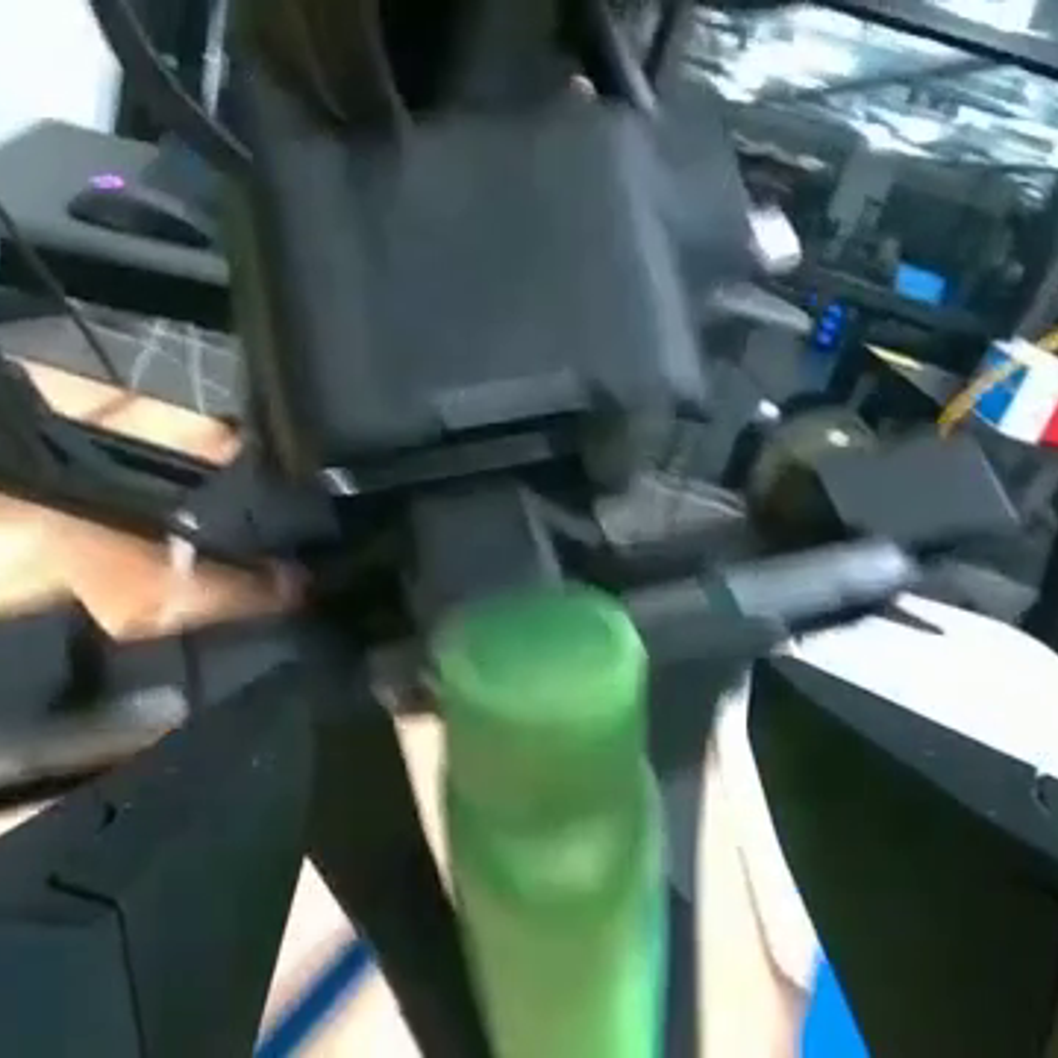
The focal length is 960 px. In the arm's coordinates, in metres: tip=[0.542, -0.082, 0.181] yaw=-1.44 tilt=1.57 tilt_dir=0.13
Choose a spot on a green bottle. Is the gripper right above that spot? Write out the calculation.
Green bottle: pixel (542, 665)
Going straight down, the gripper lands at: (552, 691)
Error right in the picture ≈ -0.005 m
Error up in the picture ≈ -0.009 m, ignoring height (the point only appears above the landing spot because of the viewpoint)
Picture right, in the arm's axes = (cos(yaw), sin(yaw)) = (cos(-1.44), sin(-1.44)) = (0.130, -0.991)
Picture up, in the arm's axes = (-sin(yaw), cos(yaw)) = (0.991, 0.130)
Move = error right × picture right + error up × picture up = -0.005 × (0.130, -0.991) + (-0.009) × (0.991, 0.130) = (-0.010, 0.004) m
Target = tip + move = (0.542, -0.082) + (-0.010, 0.004) = (0.532, -0.078) m
Length of the move = √((-0.010)² + 0.004²) = 0.011 m
Lined up (within 0.02 m)? 0.011 < 0.02, so yes
